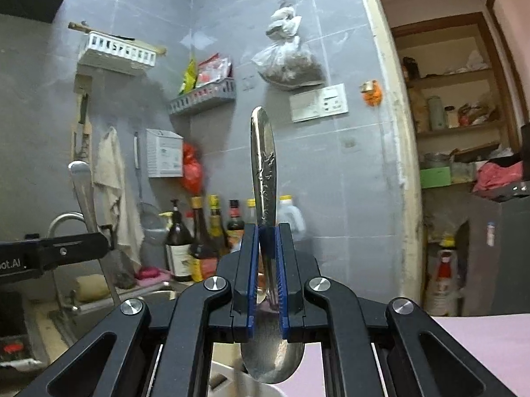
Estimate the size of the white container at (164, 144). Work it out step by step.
Physical size ≈ 15.8 cm
Edge pixels: (164, 130), (164, 177)
Size in pixels = 177 − 130 = 47 px
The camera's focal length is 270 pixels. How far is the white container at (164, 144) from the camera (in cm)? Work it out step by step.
Depth = focal length × physical size ÷ size in pixels = 270 × 15.8 ÷ 47 = 90.8 cm
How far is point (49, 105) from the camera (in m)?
0.593
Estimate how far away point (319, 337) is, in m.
0.065
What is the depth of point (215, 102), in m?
0.931
